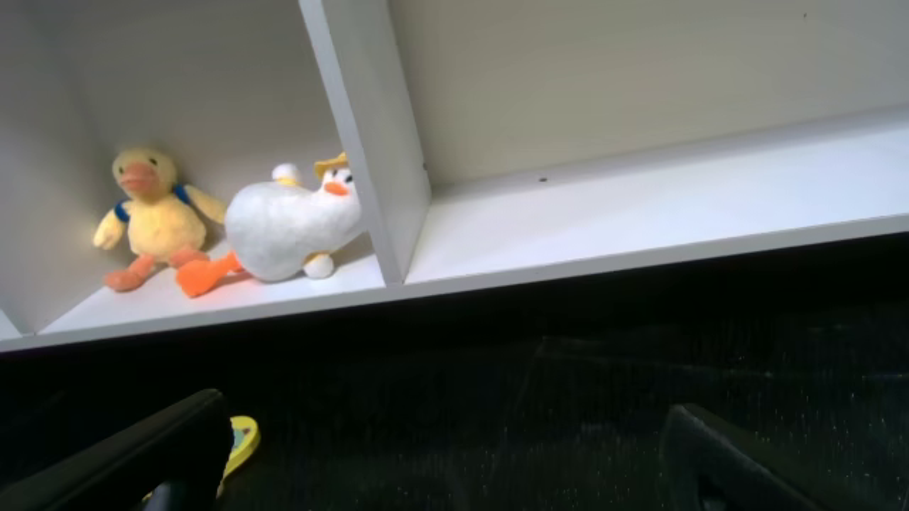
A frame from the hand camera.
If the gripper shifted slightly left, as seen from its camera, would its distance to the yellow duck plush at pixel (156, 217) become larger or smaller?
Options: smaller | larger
smaller

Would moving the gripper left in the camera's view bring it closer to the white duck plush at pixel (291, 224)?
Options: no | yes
yes

